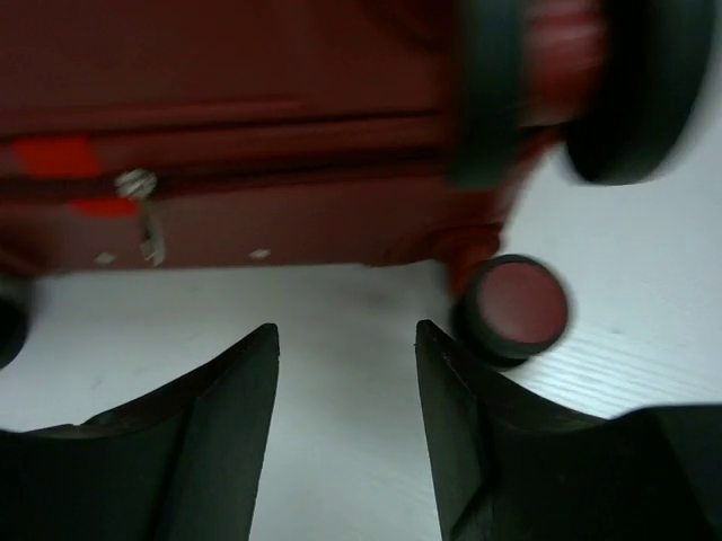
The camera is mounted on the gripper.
**is the single wheel @ <517, 304> further away than 100 millimetres from cam**
yep

**Please verify whether the lens is less than 200 millimetres from the spot at <88, 77>.**
yep

**Compute the depth of the spot at <23, 107> in camera coordinates. I need it in millimeters.**
approximately 155 millimetres

**Depth comparison between the spot at <484, 379> and the spot at <649, 255>: which is farther?**
the spot at <649, 255>

**How far is the single wheel @ <517, 304> away from the spot at <88, 77> (millimeters)?**
approximately 200 millimetres

